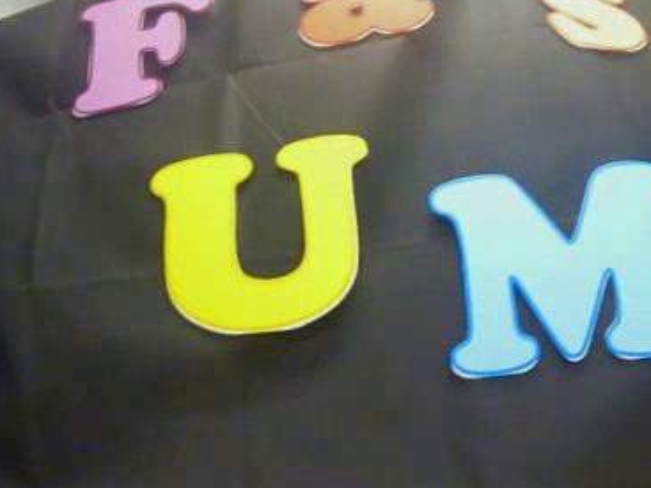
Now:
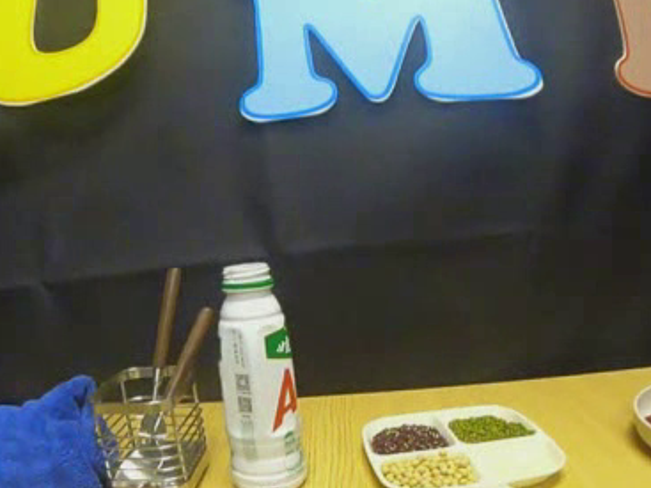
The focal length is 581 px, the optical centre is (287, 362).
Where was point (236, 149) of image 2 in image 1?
[447, 403]
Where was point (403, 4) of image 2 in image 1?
[596, 254]
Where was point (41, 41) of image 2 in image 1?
[246, 262]
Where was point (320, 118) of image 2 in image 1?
[524, 376]
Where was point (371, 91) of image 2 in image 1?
[569, 350]
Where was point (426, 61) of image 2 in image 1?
[616, 318]
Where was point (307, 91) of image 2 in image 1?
[513, 349]
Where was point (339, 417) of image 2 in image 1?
out of view
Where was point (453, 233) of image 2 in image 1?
[630, 469]
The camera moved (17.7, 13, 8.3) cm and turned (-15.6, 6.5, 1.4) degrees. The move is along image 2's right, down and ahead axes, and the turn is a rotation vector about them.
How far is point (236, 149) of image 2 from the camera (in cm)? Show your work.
Same point in image 1: (447, 403)
Lens distortion: too large to triangulate
Depth by eye: about 62.1 cm
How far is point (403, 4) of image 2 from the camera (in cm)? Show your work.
Same point in image 1: (596, 254)
Lens distortion: too large to triangulate
Depth by eye: about 55.0 cm
